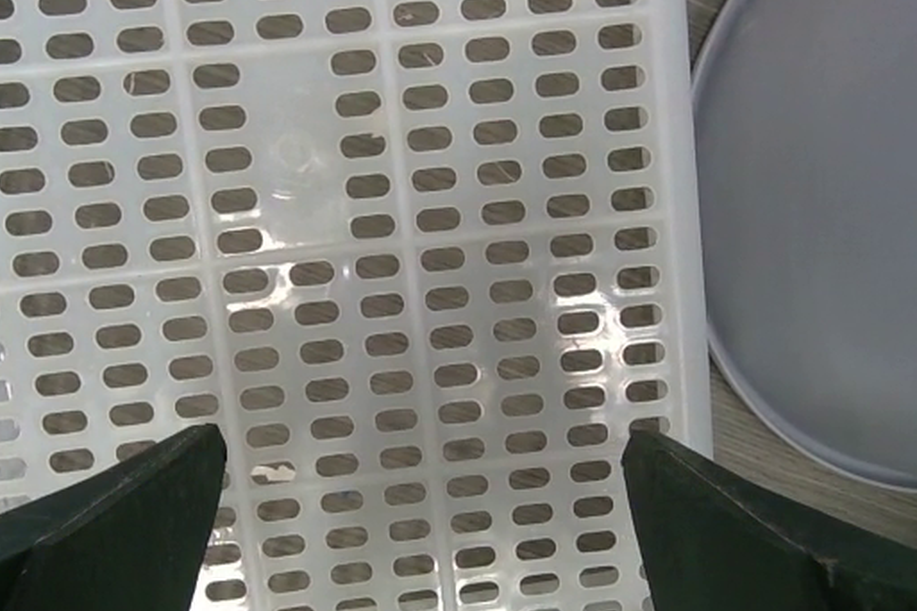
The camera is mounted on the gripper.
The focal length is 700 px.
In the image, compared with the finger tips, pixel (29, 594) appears lower.
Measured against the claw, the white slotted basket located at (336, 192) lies left.
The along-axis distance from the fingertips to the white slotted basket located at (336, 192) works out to 0.056 metres.
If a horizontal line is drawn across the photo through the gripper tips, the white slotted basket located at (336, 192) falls above it.
